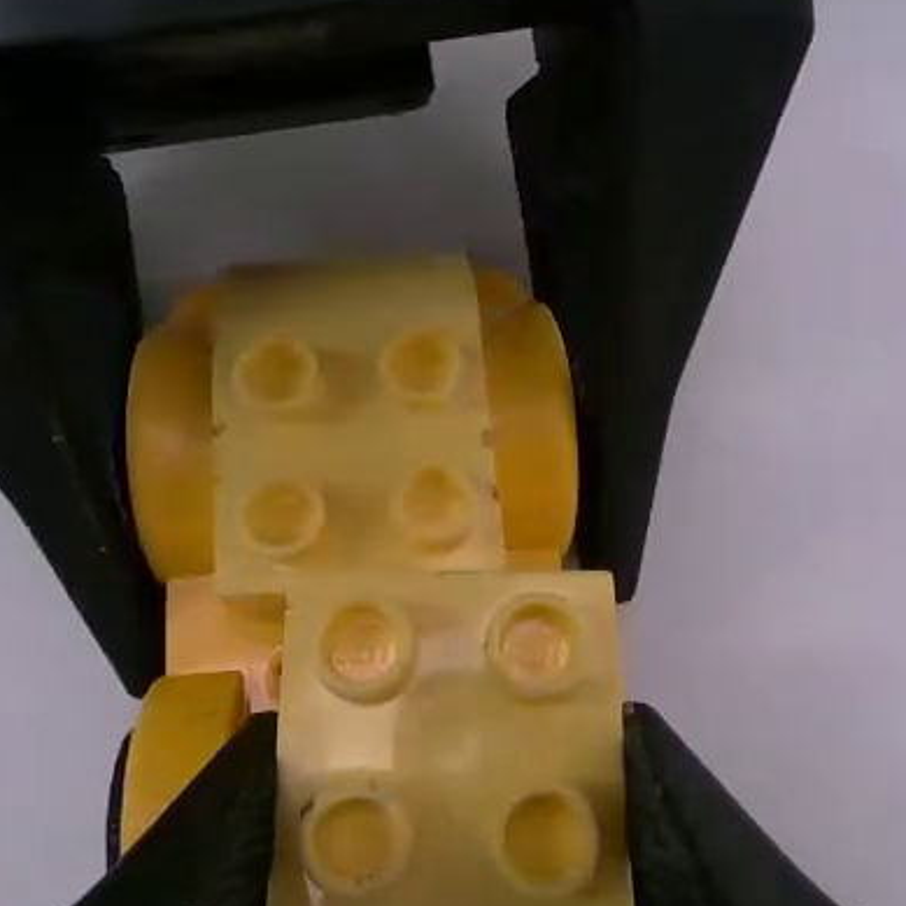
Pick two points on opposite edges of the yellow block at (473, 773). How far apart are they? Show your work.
True size ≈ 3.0 cm
Opposite edges: (280, 773), (620, 773)
Size in the image = 620 - 280 = 340 px
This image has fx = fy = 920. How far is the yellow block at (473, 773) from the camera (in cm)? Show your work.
Distance = focal length * true size / size in the image = 920 * 3.0 / 340 = 8.1 cm
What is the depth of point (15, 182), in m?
0.096
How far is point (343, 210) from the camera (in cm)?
15.7
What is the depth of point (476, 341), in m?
0.103
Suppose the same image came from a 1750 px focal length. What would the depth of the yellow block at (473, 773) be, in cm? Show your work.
Distance = focal length * true size / size in the image = 1750 * 3.0 / 340 = 15.4 cm
